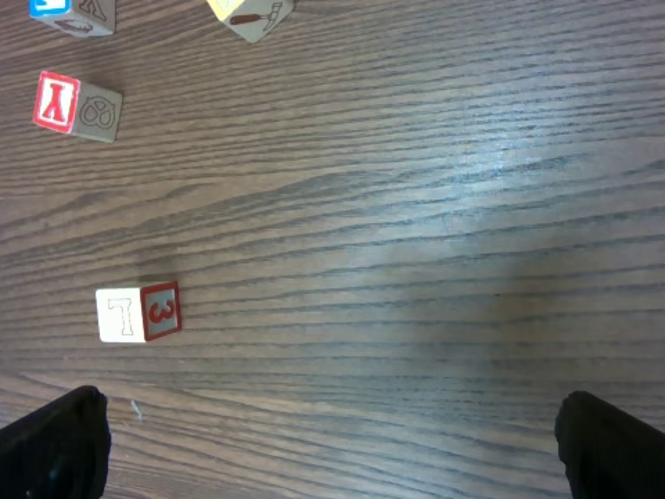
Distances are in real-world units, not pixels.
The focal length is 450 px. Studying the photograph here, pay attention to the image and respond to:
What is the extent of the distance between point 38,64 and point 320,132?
205 mm

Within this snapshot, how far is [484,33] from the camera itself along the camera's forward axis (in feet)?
0.651

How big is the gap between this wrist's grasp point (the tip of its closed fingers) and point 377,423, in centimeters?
14.5

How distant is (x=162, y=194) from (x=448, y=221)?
16.4cm

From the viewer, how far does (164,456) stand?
0.911ft

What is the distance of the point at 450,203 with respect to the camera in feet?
0.683

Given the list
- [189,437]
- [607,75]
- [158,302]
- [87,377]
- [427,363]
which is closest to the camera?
[607,75]

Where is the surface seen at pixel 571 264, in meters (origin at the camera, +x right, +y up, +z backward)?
(0.104, -0.006, -0.192)

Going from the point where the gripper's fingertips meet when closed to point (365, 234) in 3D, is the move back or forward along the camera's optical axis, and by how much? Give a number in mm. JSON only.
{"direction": "forward", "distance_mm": 129}

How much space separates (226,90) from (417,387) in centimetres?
18.5

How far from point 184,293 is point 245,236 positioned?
5.3 centimetres

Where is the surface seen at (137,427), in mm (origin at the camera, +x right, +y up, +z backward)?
(-122, -111, -283)

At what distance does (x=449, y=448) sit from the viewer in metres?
0.216

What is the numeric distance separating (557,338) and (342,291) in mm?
102

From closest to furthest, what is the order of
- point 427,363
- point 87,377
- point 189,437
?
point 427,363, point 189,437, point 87,377

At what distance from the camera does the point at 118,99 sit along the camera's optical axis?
268 millimetres

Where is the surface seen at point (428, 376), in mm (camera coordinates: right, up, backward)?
(47, -62, -217)

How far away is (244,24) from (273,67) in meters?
0.025

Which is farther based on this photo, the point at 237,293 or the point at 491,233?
the point at 237,293

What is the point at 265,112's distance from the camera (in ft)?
0.782

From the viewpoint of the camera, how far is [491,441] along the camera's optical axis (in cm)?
20.9

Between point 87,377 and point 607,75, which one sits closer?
point 607,75

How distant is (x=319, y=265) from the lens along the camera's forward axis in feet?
0.766

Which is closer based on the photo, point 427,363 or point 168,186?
point 427,363

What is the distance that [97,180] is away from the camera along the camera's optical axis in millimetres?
281

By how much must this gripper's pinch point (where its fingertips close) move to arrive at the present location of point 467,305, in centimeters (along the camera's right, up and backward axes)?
(6.1, 0.8, -11.4)

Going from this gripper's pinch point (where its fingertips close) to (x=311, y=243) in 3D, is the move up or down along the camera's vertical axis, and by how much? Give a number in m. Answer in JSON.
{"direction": "up", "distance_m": 0.038}
